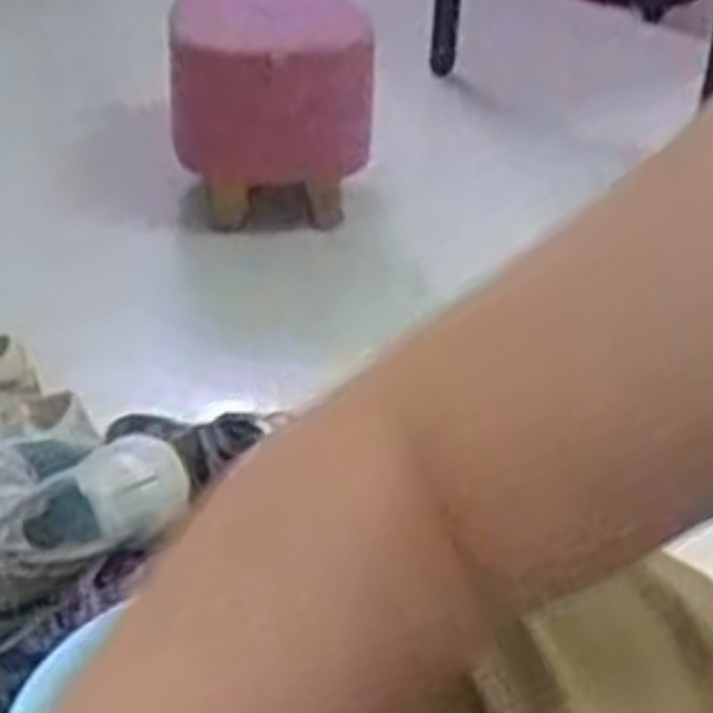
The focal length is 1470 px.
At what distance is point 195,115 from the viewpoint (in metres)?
1.849

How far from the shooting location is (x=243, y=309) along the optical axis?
1.932m

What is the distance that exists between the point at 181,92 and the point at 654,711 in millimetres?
1488

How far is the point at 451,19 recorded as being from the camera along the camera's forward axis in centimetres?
239.3

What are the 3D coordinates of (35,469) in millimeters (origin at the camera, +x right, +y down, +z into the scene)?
(-268, 94, 1209)

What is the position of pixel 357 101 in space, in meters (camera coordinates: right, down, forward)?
(0.000, -0.309, 1.847)

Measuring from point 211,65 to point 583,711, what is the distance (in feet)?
4.840

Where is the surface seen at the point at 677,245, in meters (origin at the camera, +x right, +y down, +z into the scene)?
(0.074, -0.025, 0.349)

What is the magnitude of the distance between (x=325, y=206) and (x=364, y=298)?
22.1 centimetres

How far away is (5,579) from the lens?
1051 mm

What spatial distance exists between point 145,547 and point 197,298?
0.810 metres

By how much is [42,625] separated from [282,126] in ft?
3.151

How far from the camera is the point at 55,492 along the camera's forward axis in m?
1.077

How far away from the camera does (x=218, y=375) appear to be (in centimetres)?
198.1

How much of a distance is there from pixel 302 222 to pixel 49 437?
67.5 cm

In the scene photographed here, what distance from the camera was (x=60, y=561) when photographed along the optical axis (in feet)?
3.483

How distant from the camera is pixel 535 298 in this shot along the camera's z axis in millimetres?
357

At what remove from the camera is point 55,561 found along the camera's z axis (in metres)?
1.060
